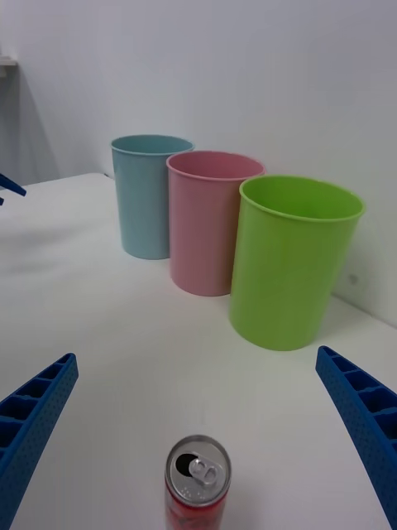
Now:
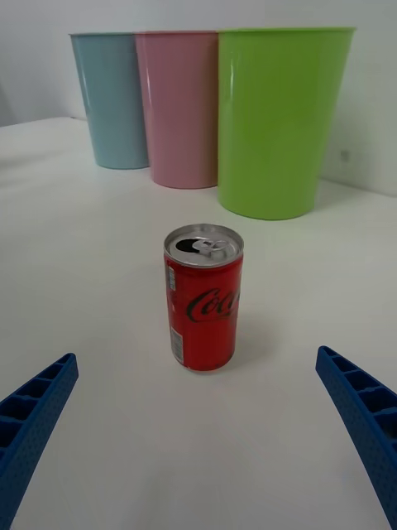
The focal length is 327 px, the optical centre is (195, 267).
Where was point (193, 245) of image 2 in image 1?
[190, 467]
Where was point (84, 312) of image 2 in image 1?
[96, 458]
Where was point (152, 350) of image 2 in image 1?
[150, 516]
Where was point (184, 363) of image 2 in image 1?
out of view
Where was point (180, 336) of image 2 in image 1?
[173, 528]
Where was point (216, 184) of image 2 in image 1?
[229, 292]
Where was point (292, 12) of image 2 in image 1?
[314, 148]
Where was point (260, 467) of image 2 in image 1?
out of view
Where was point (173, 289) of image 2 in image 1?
[170, 502]
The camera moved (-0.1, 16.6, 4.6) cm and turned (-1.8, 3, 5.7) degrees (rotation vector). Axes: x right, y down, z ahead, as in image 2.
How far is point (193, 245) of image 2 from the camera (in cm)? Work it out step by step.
In image 1: (190, 467)
Lens distortion: small
With the camera's turn undone = (190, 467) rotated by (1.8, -3, -5.7) degrees = (192, 454)
Parallax in y = 454 - 245 = 209 px
Pixels from centre = 454 - 267 = 187 px
Depth = (focal length × move down - pixels from centre × move ahead) / parallax = (327 × 16.6 - 187 × 4.6) / 209 = (5428.2 - 860.2) / 209 = 4568 / 209 = 21.9 cm
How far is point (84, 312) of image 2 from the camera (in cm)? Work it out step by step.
In image 1: (96, 458)
Lens distortion: small
With the camera's turn undone = (96, 458) rotated by (1.8, -3, -5.7) degrees = (98, 457)
Parallax in y = 457 - 312 = 145 px
Pixels from centre = 457 - 267 = 190 px
Depth = (focal length × move down - pixels from centre × move ahead) / parallax = (327 × 16.6 - 190 × 4.6) / 145 = (5428.2 - 874) / 145 = 4554.2 / 145 = 31.4 cm
